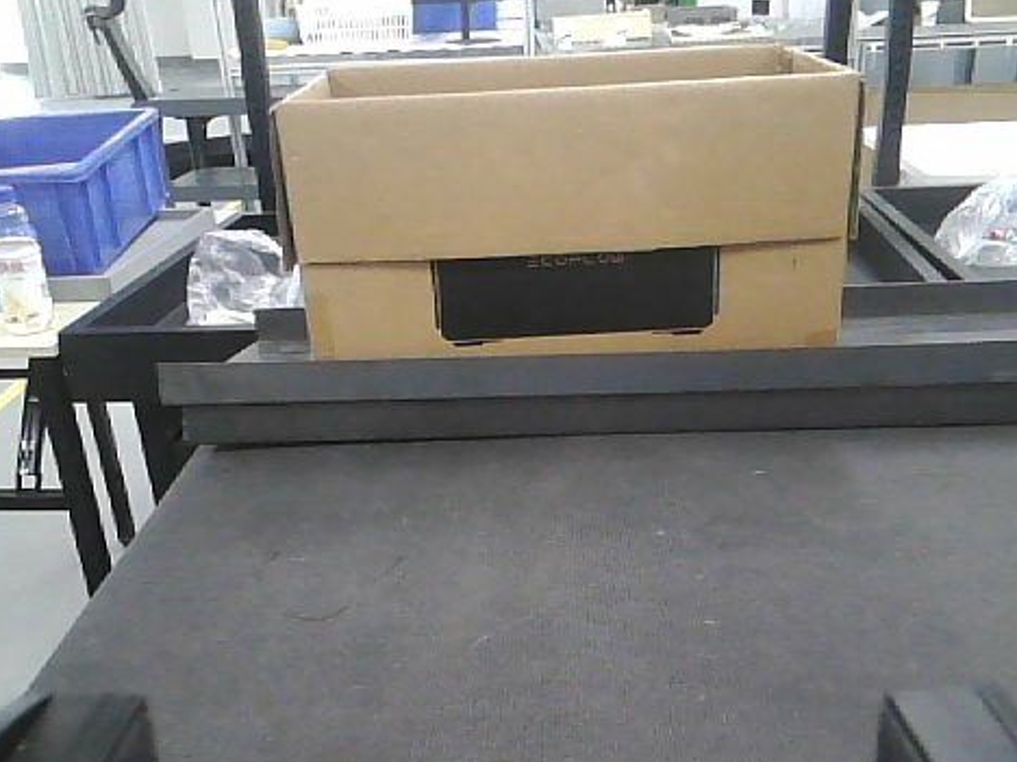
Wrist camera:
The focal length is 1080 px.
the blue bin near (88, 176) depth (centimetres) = 146.8
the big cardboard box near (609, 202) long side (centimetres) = 44.6
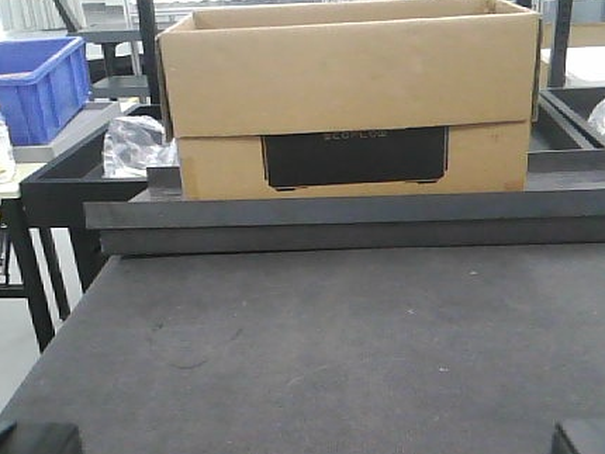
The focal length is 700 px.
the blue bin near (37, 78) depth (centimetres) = 145.4
